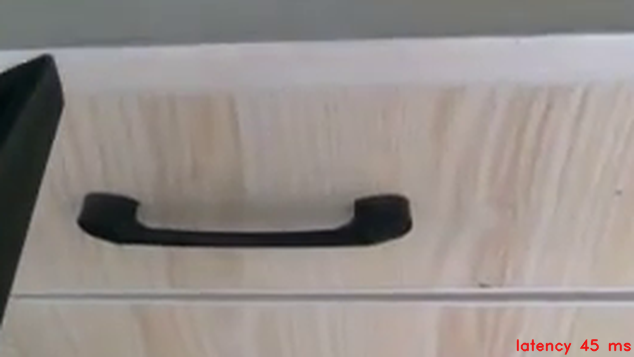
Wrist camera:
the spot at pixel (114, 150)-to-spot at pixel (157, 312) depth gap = 9cm.
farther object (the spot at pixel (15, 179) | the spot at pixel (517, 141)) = The spot at pixel (517, 141).
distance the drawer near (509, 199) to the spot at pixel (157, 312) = 17cm.
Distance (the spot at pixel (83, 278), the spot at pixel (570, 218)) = 21cm.
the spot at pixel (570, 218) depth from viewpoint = 32cm.
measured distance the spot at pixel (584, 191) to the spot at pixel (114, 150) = 18cm.
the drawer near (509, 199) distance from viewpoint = 31cm.
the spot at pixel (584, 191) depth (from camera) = 31cm.
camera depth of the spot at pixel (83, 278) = 35cm.
